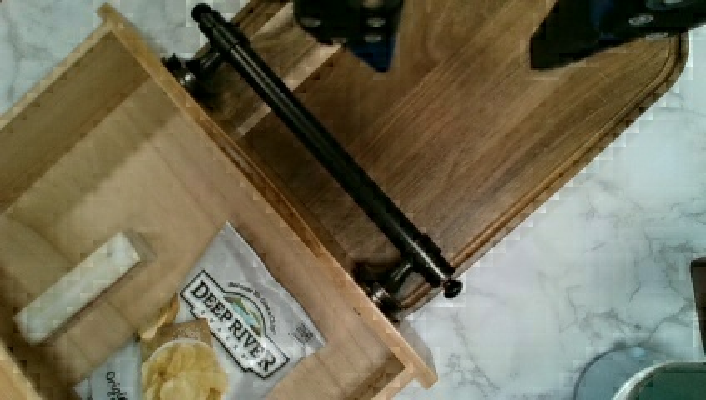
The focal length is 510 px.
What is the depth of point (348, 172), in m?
0.389
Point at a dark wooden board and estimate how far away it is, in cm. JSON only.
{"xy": [500, 142], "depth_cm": 45.0}
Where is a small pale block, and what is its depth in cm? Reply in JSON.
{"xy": [75, 289], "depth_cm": 42.1}
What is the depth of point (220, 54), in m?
0.414
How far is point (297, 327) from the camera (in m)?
0.419
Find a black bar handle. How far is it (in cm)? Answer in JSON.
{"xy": [333, 157], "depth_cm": 39.0}
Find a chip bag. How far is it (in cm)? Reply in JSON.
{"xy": [207, 332], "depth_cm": 41.0}
